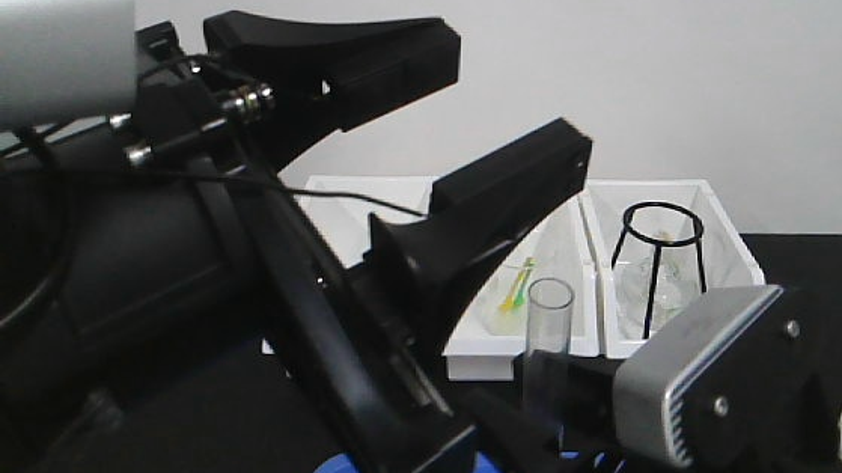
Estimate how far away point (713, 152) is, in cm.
93.1
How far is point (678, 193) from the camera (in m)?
0.87
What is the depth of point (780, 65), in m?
0.89
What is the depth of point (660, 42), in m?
0.87
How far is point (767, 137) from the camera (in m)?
0.92
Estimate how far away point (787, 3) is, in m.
0.86
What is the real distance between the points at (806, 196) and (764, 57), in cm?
20.5
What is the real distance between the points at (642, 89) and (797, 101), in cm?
19.5
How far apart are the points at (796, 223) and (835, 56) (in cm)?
23.2
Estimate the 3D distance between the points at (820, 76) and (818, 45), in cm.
3.9
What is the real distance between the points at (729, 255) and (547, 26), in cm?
32.4
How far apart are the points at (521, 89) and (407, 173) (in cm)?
18.1
